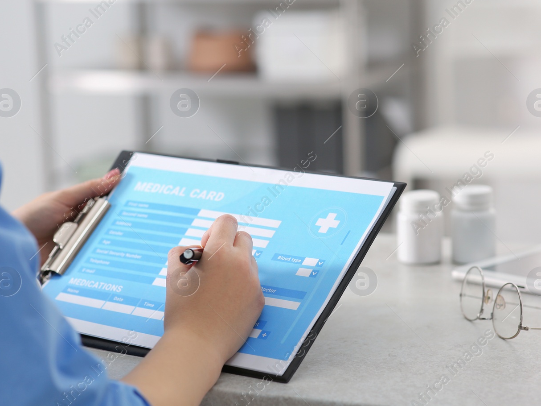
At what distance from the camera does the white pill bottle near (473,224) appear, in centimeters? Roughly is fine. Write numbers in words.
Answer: One hundred twenty-seven centimetres
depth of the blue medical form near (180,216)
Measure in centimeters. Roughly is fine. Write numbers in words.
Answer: One hundred fourteen centimetres
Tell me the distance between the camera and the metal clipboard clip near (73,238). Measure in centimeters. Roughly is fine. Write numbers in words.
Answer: One hundred seventeen centimetres
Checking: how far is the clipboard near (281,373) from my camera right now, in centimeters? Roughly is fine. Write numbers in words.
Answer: Ninety-nine centimetres
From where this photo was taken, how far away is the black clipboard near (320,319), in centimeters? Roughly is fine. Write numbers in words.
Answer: One hundred one centimetres
